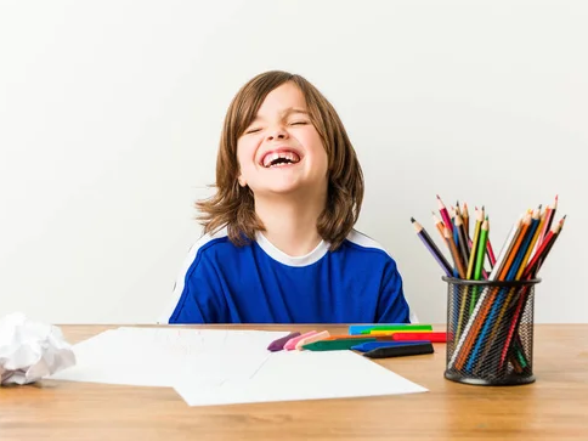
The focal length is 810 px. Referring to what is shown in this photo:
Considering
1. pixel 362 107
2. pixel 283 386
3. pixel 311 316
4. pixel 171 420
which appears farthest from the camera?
pixel 362 107

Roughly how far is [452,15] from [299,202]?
2.20 ft

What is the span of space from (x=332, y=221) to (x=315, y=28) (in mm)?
548

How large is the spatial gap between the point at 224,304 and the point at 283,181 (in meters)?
0.25

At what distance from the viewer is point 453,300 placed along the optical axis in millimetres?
790

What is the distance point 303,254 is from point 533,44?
0.81 metres

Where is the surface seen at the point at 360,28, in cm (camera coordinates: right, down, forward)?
(15, -45, 188)

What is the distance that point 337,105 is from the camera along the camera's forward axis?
186cm

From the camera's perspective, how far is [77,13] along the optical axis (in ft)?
6.21

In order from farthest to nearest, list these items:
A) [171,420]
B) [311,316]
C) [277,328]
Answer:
1. [311,316]
2. [277,328]
3. [171,420]

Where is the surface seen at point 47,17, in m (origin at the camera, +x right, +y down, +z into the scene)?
(-0.58, -0.48, 1.89)

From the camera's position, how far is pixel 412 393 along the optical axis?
0.73m

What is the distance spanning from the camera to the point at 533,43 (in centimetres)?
191

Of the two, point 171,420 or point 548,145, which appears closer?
point 171,420

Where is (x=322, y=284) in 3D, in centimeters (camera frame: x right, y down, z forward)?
(5, 12, 151)

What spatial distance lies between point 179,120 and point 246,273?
1.76 feet

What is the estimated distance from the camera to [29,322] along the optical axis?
2.64 ft

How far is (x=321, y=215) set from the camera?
1599mm

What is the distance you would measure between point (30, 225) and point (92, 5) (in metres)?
0.54

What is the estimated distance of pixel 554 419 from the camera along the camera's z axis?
0.65 m

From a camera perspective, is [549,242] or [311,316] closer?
[549,242]

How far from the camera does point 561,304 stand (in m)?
1.95
